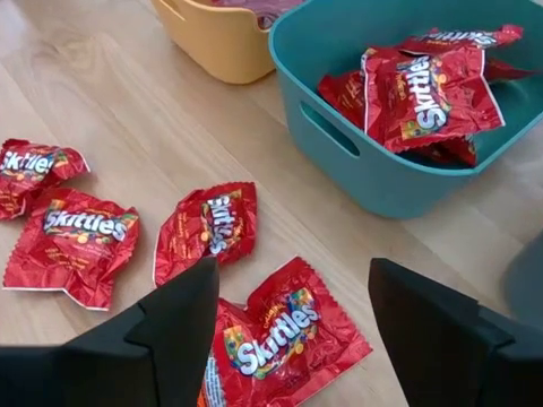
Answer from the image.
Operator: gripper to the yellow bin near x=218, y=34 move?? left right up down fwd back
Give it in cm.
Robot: 4.0 centimetres left, then 7.7 centimetres up, then 18.1 centimetres forward
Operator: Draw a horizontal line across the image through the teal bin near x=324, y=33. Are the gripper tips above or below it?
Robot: below
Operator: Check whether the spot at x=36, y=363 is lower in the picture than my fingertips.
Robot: yes
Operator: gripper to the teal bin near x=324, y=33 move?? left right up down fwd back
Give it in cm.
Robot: 3.2 centimetres right, then 7.8 centimetres up, then 18.1 centimetres forward
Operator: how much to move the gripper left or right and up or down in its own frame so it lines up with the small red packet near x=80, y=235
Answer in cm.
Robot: 12.4 centimetres left, then 4.3 centimetres down
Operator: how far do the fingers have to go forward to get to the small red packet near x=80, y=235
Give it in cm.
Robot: 11.1 centimetres
